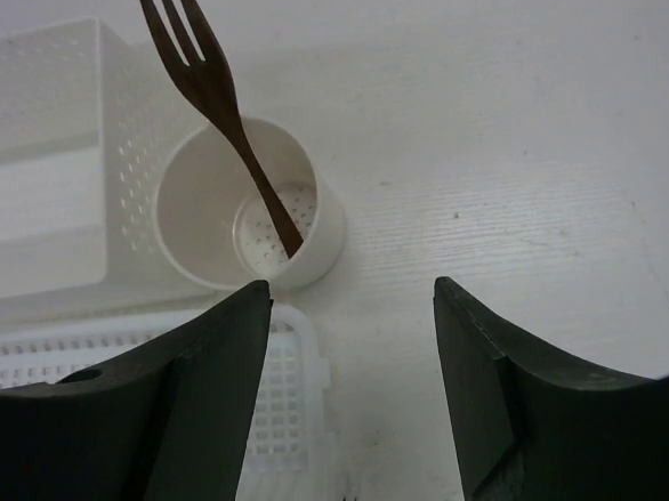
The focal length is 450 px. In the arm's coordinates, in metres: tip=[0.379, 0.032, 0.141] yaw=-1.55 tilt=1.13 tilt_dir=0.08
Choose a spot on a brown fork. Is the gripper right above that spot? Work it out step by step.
Brown fork: at (203, 79)
Going straight down, the gripper lands at: (384, 312)
Offset right in the image ≈ -0.060 m
Offset up in the image ≈ 0.086 m
Image right, in the arm's axes = (cos(yaw), sin(yaw)) = (cos(-1.55), sin(-1.55)) = (0.021, -1.000)
Image up, in the arm's axes = (-sin(yaw), cos(yaw)) = (1.000, 0.021)
Move = offset right × image right + offset up × image up = -0.060 × (0.021, -1.000) + 0.086 × (1.000, 0.021) = (0.085, 0.062) m
Target = tip + move = (0.379, 0.032) + (0.085, 0.062) = (0.464, 0.094) m
Length of the move = √(0.085² + 0.062²) = 0.105 m
Lined up (within 0.02 m)? 0.105 ≥ 0.02, so no
